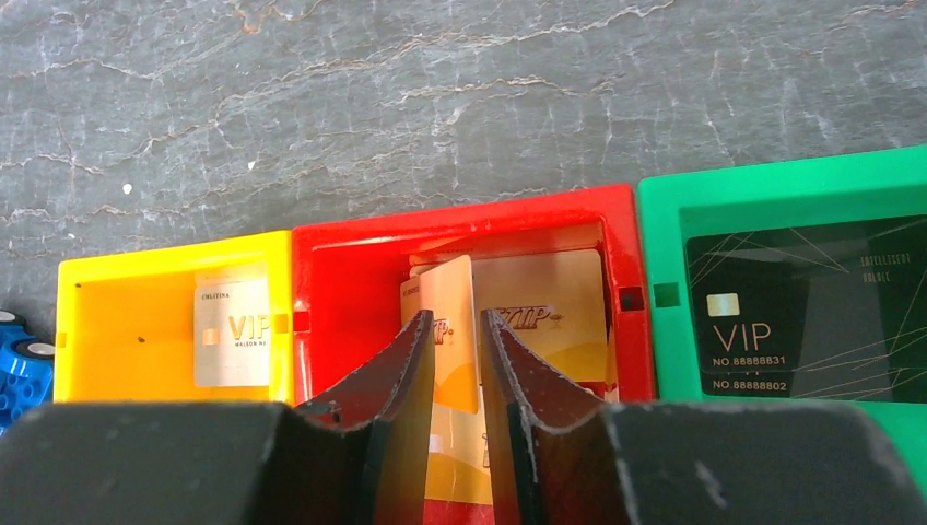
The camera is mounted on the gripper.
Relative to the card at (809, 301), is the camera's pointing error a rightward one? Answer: No
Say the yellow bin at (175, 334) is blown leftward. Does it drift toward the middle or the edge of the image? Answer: The edge
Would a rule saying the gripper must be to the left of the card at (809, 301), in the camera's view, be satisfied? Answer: Yes
